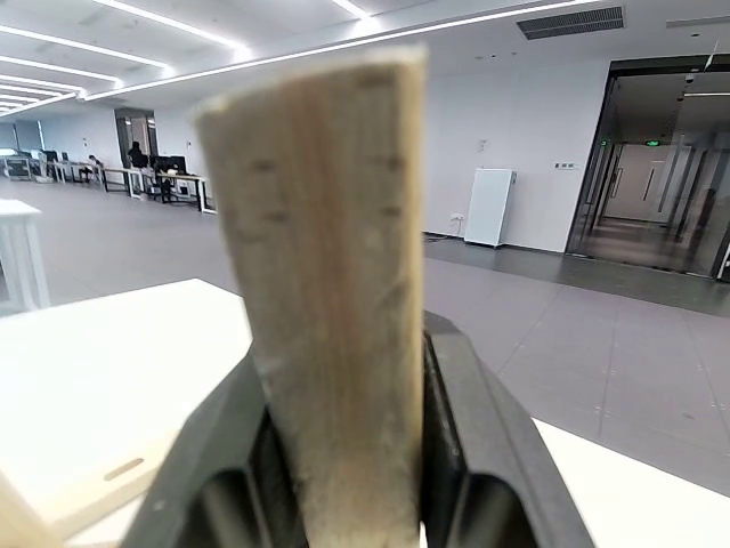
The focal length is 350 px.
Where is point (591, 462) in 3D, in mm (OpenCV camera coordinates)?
(225, 167, 342)

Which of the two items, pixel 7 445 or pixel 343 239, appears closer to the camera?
pixel 343 239

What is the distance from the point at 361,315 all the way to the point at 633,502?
380 mm

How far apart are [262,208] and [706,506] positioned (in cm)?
44.5

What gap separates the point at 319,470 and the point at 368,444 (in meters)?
0.01

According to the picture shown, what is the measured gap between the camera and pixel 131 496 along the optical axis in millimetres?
271

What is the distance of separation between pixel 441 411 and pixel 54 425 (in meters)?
0.44

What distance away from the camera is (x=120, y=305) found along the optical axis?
61.4 cm

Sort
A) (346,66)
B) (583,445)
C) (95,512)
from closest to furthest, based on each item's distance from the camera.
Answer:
1. (346,66)
2. (95,512)
3. (583,445)

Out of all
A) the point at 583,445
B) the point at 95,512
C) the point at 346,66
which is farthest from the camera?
the point at 583,445

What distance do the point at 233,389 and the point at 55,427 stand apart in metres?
0.41

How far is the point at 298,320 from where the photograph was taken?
0.188 ft

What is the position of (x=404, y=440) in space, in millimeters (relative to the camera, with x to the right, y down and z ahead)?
(7, 26, 61)

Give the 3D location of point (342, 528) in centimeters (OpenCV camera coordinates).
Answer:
(-0.4, 4.6, 6.7)

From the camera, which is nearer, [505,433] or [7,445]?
[505,433]

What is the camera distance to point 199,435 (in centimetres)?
5.9

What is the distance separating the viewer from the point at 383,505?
0.07 m

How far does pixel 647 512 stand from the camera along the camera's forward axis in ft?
0.94

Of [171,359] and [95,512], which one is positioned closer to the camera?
[95,512]

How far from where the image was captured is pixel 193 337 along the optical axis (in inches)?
20.66

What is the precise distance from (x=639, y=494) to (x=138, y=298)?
0.77 metres

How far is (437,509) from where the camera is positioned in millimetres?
61

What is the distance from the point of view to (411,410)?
6.0cm
